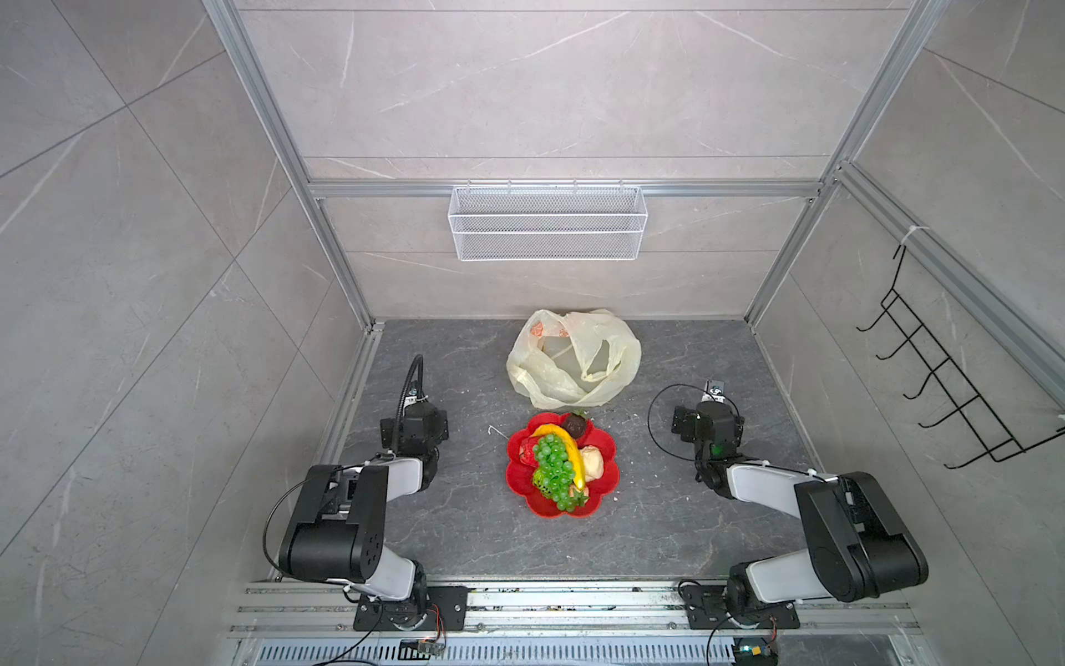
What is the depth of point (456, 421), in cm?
100.6
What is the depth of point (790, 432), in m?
1.00
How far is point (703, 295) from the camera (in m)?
1.20
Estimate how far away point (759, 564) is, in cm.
63.5
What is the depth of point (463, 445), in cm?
97.7
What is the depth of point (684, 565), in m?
0.80
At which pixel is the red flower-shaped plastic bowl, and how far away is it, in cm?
(520, 478), 86.3 cm
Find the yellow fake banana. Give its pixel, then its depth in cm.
(578, 475), 82.0 cm
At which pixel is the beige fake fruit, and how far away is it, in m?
(593, 459), 0.873 m
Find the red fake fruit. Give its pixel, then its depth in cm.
(527, 448), 88.1 cm
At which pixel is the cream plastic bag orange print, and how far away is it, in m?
(583, 358), 1.013 m
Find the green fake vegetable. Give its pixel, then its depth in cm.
(554, 475), 81.4 cm
